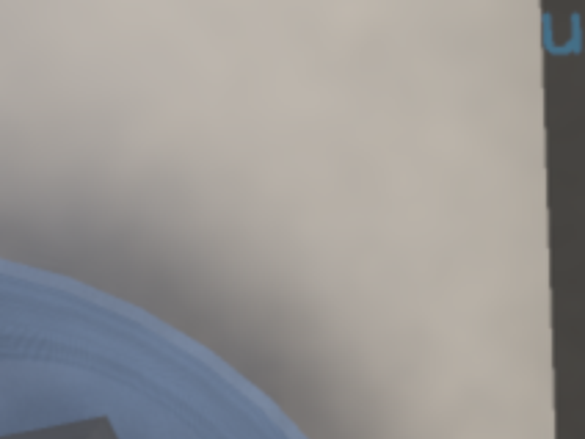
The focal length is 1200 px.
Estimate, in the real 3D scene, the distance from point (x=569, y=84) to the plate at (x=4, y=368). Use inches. 5.4 inches
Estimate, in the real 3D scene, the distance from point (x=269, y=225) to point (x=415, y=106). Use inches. 1.5 inches
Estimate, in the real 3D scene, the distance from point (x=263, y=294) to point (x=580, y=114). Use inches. 3.3 inches
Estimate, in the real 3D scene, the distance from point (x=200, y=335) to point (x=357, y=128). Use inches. 2.2 inches
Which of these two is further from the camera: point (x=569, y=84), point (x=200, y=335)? Point (x=200, y=335)
